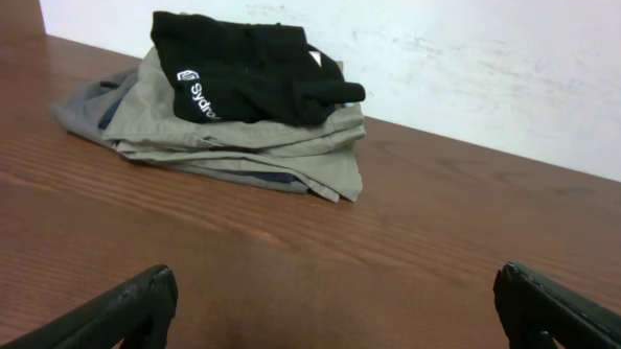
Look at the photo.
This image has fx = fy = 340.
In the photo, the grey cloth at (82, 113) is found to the left of the gripper.
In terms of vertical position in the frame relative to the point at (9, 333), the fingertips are further up.
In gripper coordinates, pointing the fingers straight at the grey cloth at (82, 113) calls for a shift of 281 millimeters left and 43 millimeters down.
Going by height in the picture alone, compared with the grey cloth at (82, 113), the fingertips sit lower.
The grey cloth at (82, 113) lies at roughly 370 millimeters from the camera.
